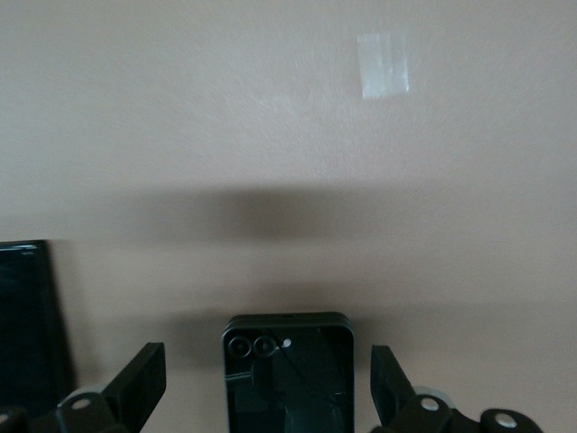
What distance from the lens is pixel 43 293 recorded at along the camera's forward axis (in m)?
0.186

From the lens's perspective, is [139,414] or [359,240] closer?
[139,414]

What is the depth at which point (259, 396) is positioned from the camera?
0.188m

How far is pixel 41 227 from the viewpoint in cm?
18.9

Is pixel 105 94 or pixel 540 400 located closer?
pixel 105 94

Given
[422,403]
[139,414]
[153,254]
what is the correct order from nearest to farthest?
1. [422,403]
2. [139,414]
3. [153,254]

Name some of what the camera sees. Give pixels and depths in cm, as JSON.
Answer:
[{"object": "long black slab phone", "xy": [26, 326], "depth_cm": 18.9}]

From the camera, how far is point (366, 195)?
186mm

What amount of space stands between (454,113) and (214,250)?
14.5 centimetres

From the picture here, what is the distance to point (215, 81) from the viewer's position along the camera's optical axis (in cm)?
17.5

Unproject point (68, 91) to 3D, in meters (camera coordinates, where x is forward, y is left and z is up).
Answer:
(0.175, 0.113, 0.065)

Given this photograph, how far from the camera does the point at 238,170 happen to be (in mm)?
183

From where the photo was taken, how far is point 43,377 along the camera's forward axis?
194 mm

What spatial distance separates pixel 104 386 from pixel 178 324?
0.060 metres

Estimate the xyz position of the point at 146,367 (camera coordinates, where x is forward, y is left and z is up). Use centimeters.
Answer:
(13.2, 5.5, -5.6)

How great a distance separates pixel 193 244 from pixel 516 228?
176 mm

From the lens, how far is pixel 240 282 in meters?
0.194

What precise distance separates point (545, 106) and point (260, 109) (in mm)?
147
